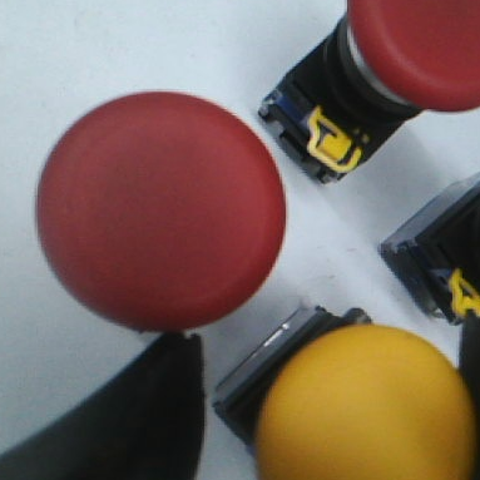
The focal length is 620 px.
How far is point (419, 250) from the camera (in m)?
0.166
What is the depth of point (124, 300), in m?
0.093
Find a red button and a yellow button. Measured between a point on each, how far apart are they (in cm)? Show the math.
Red button: at (161, 201), depth ≈ 9.6 cm
Yellow button: at (365, 439), depth ≈ 10.2 cm
Gap across the image ≈ 5.0 cm
Depth gap = 10.2 − 9.6 = 0.6 cm
Straight-line distance = √(gap across the image² + depth gap²) = √(5.0² + 0.6²) = 5.0 cm
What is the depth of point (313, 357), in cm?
10.7
